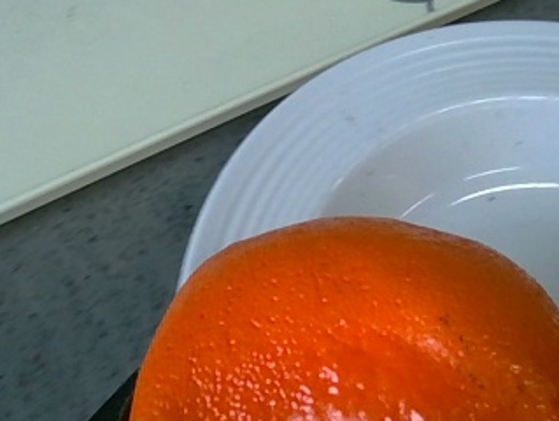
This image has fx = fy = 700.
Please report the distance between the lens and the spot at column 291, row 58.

Somewhere near 266 millimetres.

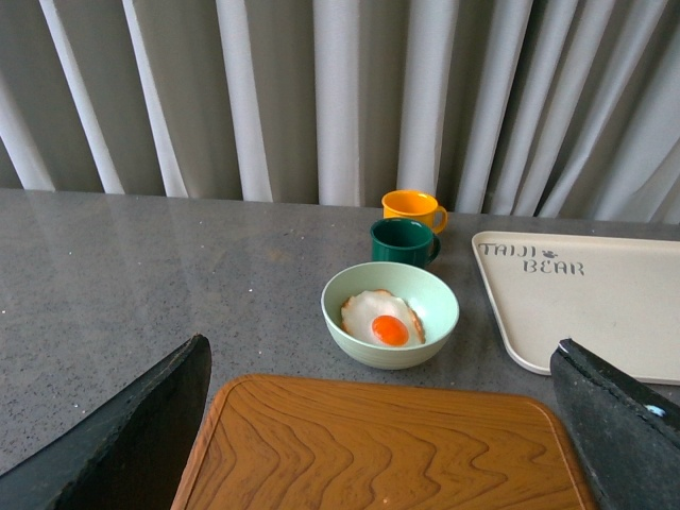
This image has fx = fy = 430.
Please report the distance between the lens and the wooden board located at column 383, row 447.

Somewhere near 317 millimetres.

